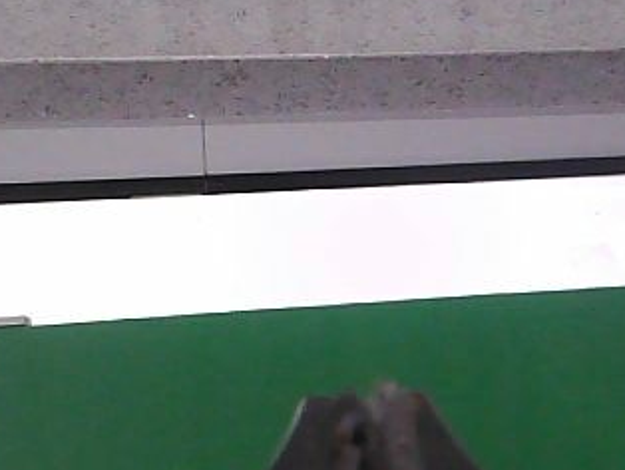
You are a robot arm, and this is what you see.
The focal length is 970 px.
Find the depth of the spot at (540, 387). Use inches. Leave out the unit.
15.3

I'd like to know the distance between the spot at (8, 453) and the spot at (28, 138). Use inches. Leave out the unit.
10.8

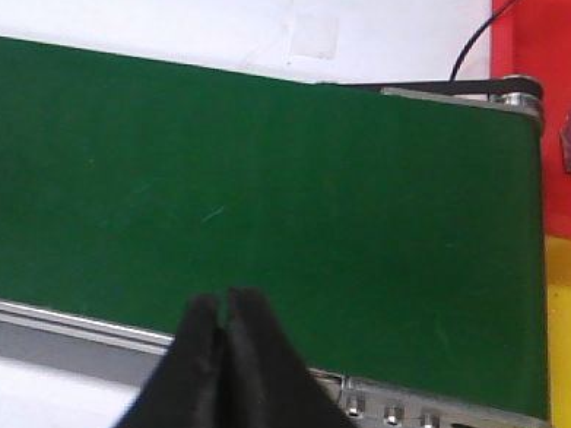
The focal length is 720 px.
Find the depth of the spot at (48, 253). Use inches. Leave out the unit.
12.2

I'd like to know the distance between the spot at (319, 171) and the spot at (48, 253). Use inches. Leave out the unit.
5.0

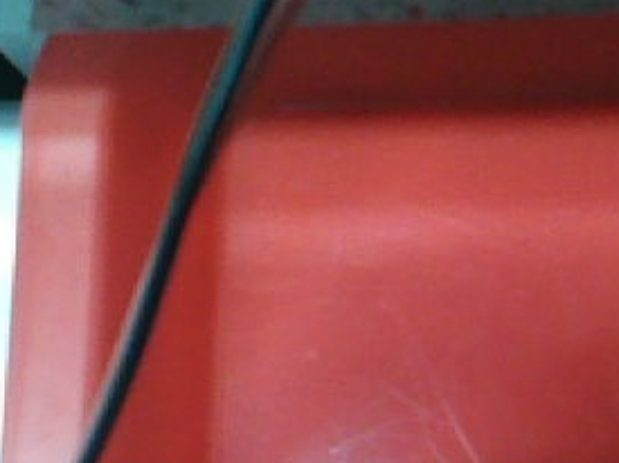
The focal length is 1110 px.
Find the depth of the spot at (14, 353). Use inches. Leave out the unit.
6.2

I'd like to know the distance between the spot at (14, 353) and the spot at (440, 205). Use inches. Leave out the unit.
2.8

